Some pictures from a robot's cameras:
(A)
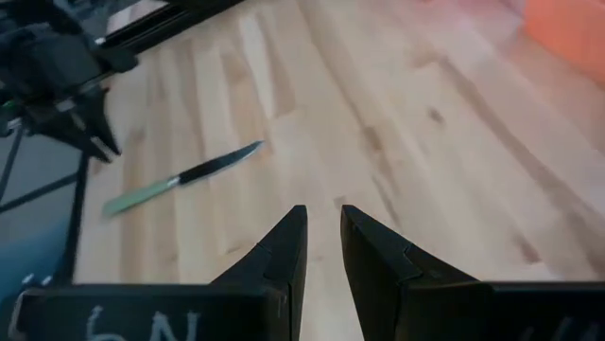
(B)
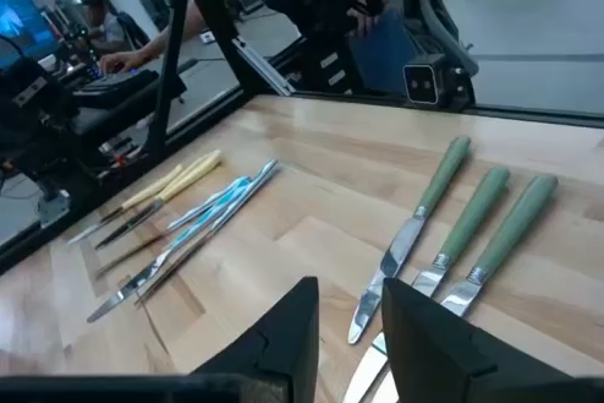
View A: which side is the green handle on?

Left.

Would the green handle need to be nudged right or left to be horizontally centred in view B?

Left.

